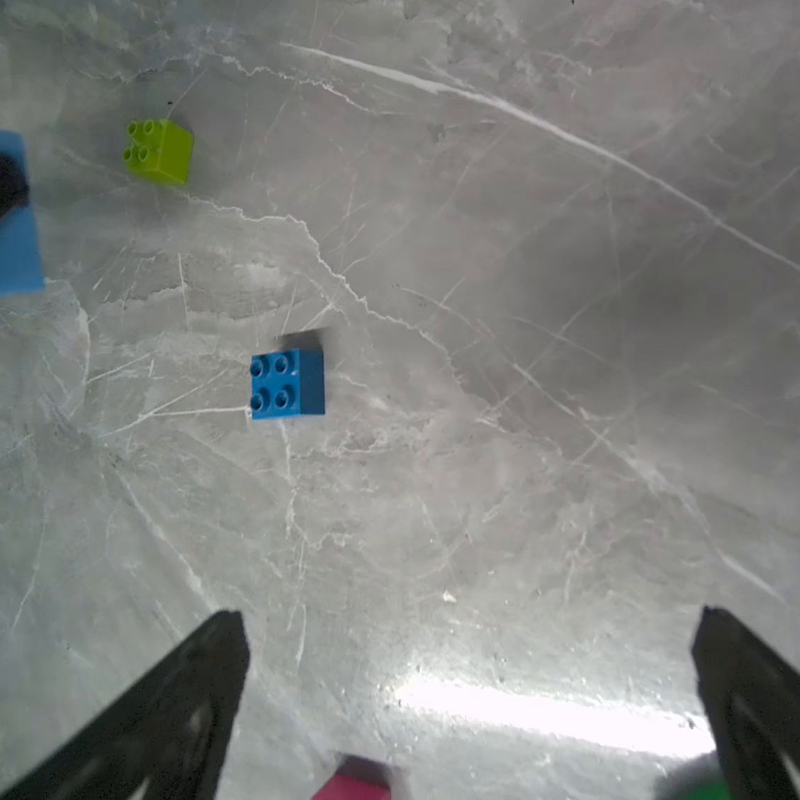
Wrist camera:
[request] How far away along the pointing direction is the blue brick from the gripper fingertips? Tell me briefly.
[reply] 14.7 cm from the fingertips.
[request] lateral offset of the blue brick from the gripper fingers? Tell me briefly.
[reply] Looks like 8.7 cm to the left.
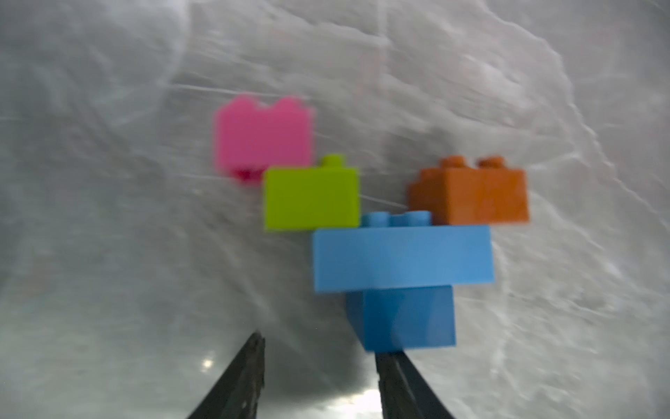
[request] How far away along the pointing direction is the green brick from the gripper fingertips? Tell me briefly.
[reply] 1.0 cm from the fingertips.
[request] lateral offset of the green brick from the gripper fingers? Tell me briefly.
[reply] Looks like 0.4 cm to the left.
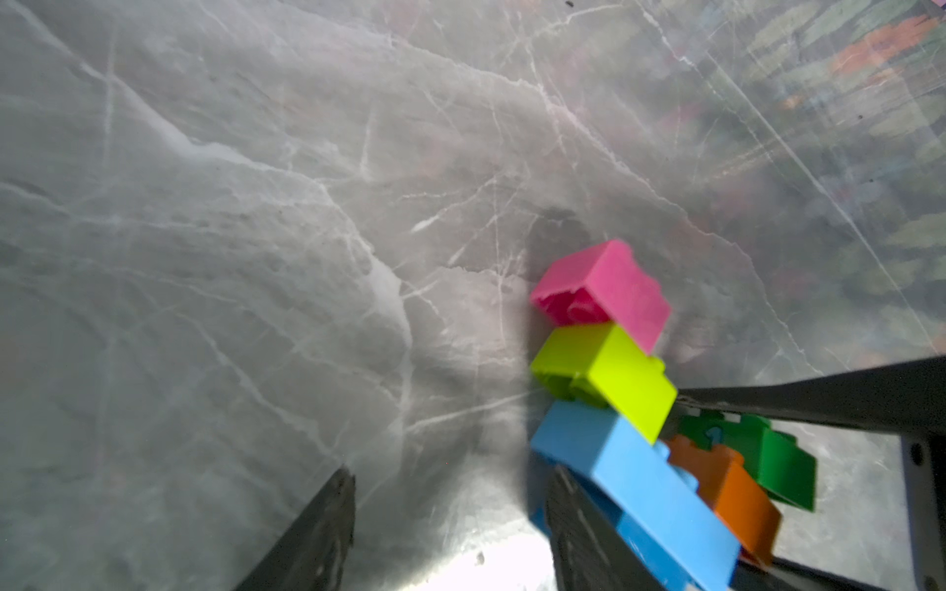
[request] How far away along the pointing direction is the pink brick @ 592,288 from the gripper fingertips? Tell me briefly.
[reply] 2.5 cm from the fingertips.
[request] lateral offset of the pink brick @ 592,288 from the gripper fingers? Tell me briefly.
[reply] Looks like 3.9 cm to the right.
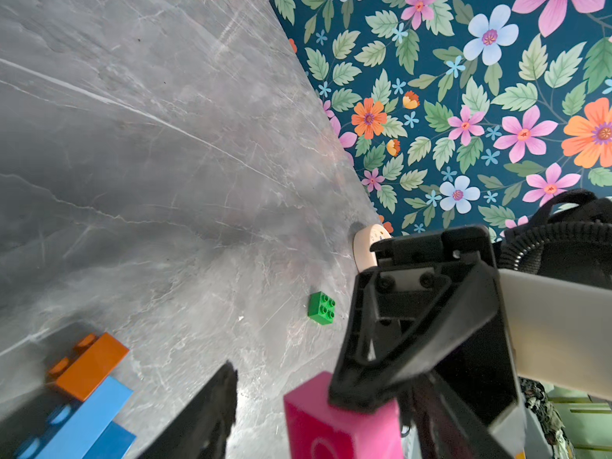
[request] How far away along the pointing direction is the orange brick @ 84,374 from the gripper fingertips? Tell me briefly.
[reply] 4.0 cm from the fingertips.
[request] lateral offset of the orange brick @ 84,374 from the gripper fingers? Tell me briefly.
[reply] Looks like 14.7 cm to the left.
